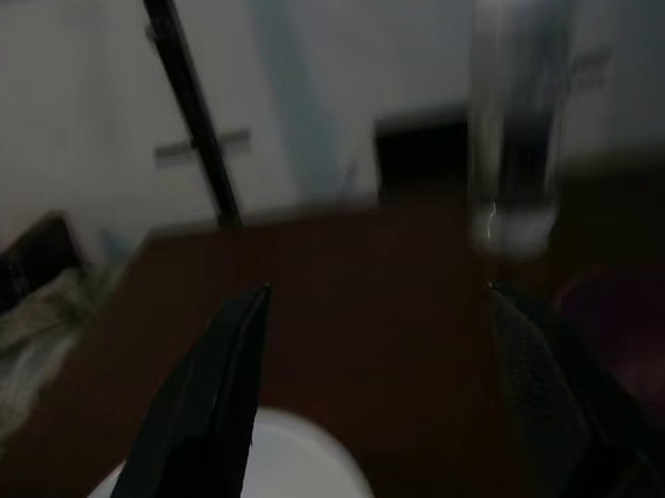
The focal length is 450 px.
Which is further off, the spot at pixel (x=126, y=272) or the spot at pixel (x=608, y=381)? spot at pixel (x=126, y=272)
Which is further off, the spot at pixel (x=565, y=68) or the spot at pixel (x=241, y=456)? spot at pixel (x=565, y=68)
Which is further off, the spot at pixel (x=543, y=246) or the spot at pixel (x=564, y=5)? spot at pixel (x=543, y=246)
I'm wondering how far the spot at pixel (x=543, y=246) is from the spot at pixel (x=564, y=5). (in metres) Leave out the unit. 0.186
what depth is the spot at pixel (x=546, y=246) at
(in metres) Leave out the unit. 0.377
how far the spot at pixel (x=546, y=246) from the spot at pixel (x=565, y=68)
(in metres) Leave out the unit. 0.149
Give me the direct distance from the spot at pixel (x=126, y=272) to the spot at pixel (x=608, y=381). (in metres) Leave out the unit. 0.497
